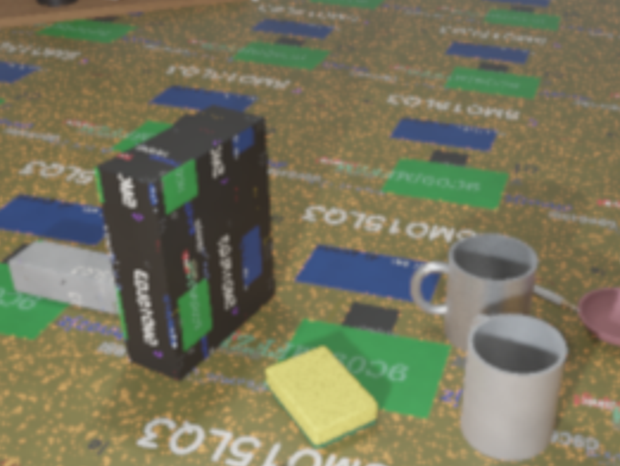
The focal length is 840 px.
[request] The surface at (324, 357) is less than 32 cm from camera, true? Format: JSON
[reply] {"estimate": false}
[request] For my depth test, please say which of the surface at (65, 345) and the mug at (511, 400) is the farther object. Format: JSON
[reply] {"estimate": "surface at (65, 345)"}
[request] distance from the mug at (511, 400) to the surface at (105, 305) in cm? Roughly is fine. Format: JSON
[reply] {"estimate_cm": 44}
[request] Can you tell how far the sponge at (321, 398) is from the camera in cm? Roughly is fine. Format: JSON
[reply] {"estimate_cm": 75}
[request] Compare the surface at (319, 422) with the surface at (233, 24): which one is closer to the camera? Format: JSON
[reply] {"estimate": "surface at (319, 422)"}
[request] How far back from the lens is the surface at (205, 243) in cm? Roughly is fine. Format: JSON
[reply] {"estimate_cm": 78}
